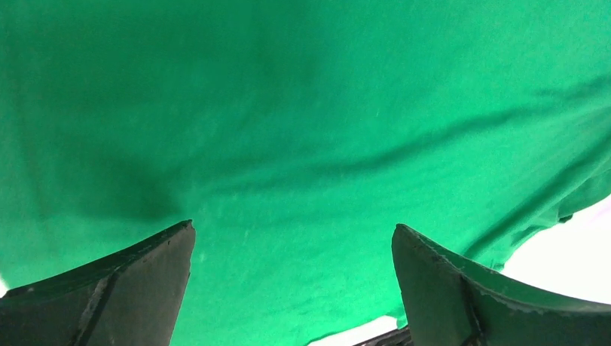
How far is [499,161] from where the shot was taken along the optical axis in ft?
0.85

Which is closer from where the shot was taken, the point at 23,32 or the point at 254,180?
the point at 23,32

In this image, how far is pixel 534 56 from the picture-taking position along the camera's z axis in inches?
7.10

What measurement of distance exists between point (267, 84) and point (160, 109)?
1.56 inches

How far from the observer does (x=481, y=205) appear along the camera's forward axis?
31.3 cm

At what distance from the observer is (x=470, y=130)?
207 mm

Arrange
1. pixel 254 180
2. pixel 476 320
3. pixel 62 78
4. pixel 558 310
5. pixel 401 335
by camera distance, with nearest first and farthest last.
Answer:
pixel 558 310
pixel 476 320
pixel 62 78
pixel 254 180
pixel 401 335

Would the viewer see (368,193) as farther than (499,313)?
Yes

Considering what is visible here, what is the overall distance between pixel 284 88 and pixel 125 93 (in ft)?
0.18

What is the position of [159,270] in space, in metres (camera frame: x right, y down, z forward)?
(-0.050, 0.033, 0.111)

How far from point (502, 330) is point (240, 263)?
0.17 m

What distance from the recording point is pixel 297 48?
11.9 cm

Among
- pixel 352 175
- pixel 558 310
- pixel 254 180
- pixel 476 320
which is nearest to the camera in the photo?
pixel 558 310

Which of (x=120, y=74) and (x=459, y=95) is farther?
(x=459, y=95)

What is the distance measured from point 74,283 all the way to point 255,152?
84mm

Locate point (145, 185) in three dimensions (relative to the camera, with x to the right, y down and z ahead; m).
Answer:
(-0.067, 0.005, 0.135)

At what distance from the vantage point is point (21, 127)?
0.332ft

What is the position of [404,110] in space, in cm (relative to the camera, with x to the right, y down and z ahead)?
(5.1, -3.2, 16.7)

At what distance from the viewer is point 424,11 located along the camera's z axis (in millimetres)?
129

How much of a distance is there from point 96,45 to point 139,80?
0.01 metres

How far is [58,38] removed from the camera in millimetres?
89

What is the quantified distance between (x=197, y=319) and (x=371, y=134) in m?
0.19

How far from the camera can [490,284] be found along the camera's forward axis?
78mm
